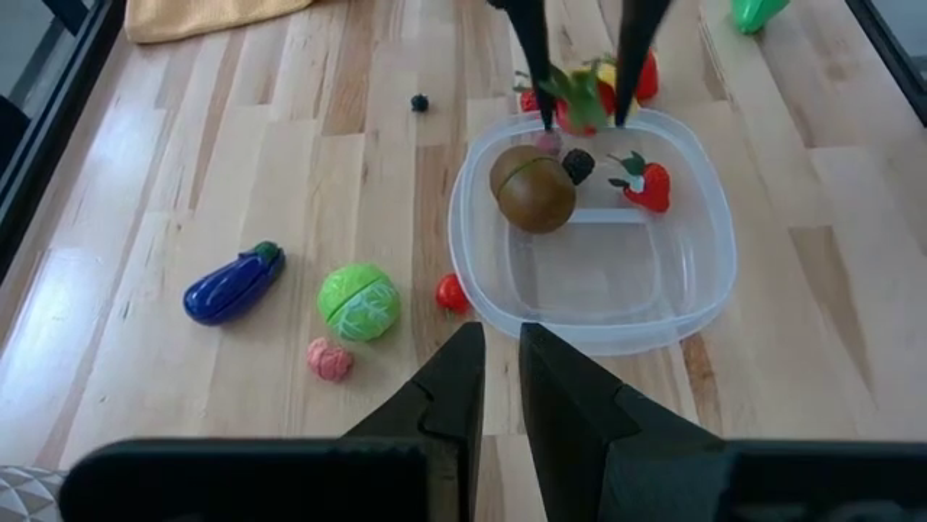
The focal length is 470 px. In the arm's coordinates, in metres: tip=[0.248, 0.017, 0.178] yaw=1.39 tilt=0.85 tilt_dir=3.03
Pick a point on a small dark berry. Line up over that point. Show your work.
Small dark berry: pixel (578, 166)
Going straight down, the gripper lands at: (512, 452)
Offset right in the picture: about 0.058 m
Offset up in the picture: about 0.195 m
Picture right, in the arm's axes = (cos(yaw), sin(yaw)) = (cos(1.39), sin(1.39)) = (0.180, 0.984)
Picture up, in the arm's axes = (-sin(yaw), cos(yaw)) = (-0.984, 0.180)
Move = offset right * picture right + offset up * picture up = 0.058 * (0.180, 0.984) + 0.195 * (-0.984, 0.180) = (-0.181, 0.092) m
Target = tip + move = (0.248, 0.017) + (-0.181, 0.092) = (0.067, 0.109) m
Distance to move = sqrt((-0.181)^2 + 0.092^2) = 0.203 m
Lined up before moving (within 0.02 m)? 0.203 >= 0.02, so no
